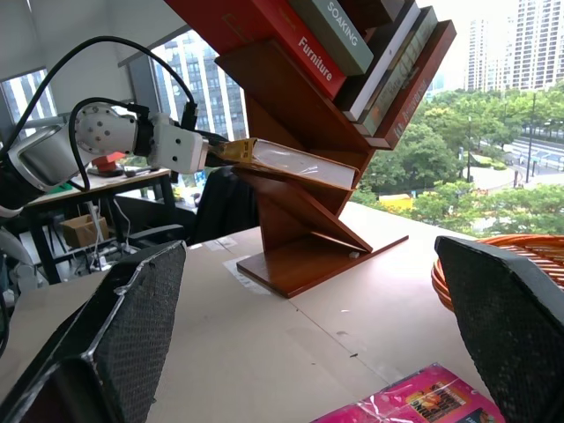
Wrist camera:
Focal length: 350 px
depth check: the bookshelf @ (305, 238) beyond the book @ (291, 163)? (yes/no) Yes.
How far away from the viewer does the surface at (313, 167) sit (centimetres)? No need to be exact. It's roughly 40 cm from the lens.
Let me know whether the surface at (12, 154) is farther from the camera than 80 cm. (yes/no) No.
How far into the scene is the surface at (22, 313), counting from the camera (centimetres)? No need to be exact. 56 cm.
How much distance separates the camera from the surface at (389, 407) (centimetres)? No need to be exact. About 26 cm.
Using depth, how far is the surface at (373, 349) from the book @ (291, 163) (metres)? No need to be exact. approx 0.21 m
